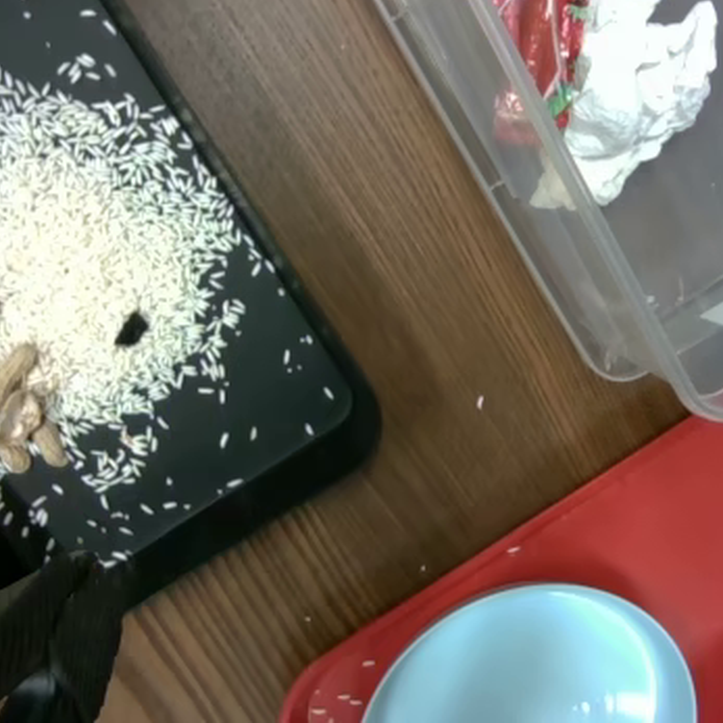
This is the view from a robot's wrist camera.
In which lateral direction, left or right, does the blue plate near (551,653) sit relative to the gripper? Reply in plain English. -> Easy: right.
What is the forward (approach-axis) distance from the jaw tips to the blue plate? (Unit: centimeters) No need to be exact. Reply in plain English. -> About 18 cm.
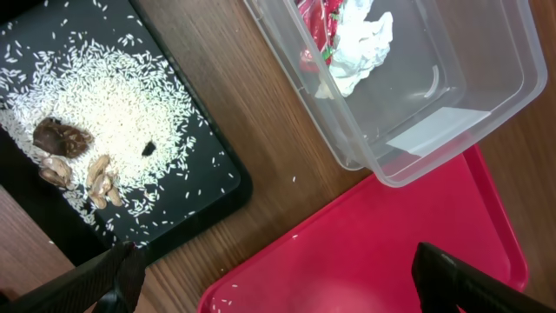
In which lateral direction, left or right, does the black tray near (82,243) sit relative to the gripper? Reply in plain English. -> Easy: left.
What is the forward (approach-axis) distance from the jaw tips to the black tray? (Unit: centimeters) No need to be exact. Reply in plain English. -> About 15 cm.
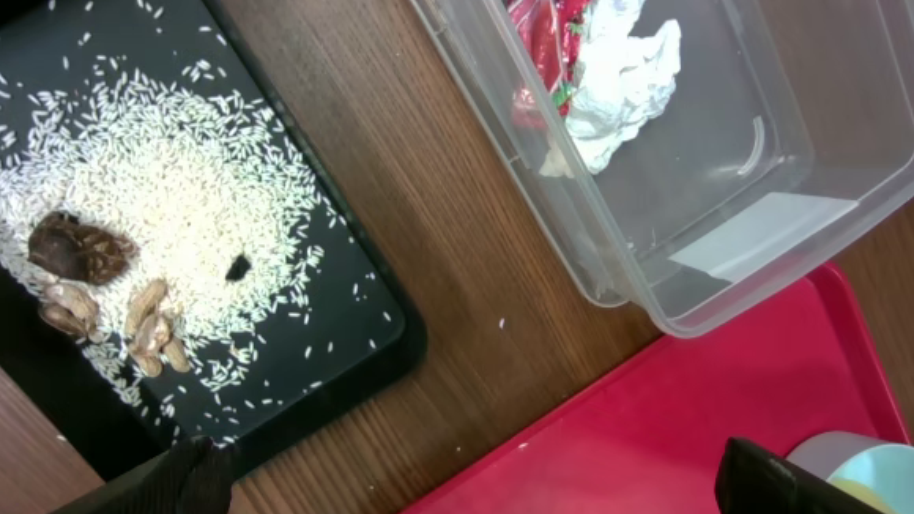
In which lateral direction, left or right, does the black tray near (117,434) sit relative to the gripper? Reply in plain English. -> Easy: left.
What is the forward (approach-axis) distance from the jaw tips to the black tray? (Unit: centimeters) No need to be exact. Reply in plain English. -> About 15 cm.
